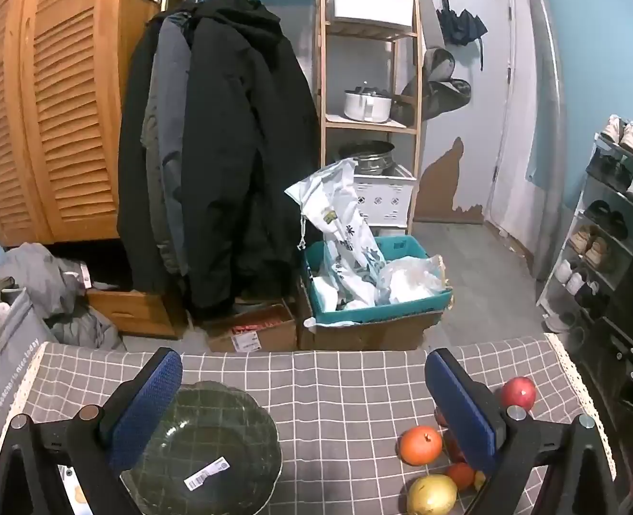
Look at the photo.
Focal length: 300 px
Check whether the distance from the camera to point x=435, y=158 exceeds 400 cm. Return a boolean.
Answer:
False
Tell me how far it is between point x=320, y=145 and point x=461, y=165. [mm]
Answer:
1283 mm
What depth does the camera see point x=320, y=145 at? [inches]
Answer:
30.7 in
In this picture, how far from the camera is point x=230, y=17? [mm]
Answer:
474 mm
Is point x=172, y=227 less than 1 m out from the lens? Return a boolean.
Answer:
True
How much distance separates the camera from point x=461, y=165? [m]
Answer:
1.639 m
